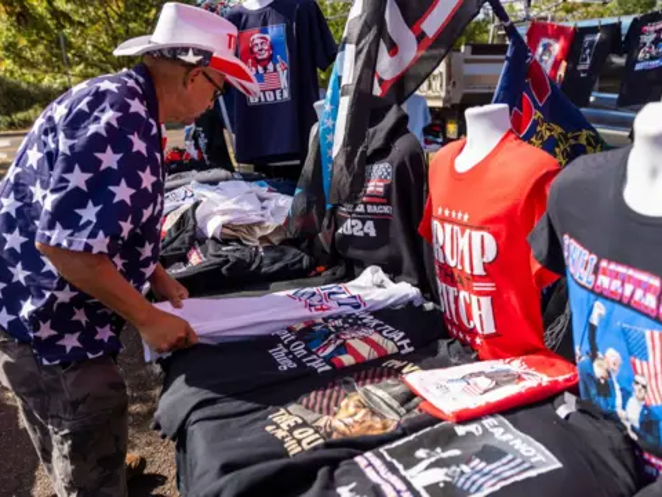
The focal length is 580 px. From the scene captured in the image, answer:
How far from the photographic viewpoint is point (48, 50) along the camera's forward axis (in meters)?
13.2

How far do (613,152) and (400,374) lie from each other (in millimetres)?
892

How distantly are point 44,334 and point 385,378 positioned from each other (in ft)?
3.28

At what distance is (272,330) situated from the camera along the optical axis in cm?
212

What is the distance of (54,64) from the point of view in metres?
13.7

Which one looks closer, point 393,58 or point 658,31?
point 393,58

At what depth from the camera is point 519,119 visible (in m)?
2.28

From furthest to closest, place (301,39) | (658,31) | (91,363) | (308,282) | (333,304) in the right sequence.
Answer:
(658,31)
(301,39)
(308,282)
(333,304)
(91,363)

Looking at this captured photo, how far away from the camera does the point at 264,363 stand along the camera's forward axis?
1.88 meters

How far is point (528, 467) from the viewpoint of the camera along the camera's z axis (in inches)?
49.0

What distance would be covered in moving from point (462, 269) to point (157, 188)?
0.94 meters

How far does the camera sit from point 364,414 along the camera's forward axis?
5.19ft

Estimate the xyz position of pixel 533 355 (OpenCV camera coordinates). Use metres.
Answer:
(0.61, 0.32, 1.73)

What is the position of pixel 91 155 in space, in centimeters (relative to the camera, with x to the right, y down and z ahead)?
(-58, -22, 142)

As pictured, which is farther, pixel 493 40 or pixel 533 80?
pixel 493 40

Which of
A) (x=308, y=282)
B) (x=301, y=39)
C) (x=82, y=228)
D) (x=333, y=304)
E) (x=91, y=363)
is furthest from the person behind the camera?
(x=301, y=39)

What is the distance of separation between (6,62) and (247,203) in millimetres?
14928

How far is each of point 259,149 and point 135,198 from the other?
95.0 inches

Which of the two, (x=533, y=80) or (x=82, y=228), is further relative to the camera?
(x=533, y=80)

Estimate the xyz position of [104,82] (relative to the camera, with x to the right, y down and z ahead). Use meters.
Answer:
(-0.59, -0.43, 1.53)

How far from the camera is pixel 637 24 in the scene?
4963mm

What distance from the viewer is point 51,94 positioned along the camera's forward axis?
20373mm

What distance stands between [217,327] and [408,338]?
0.67m
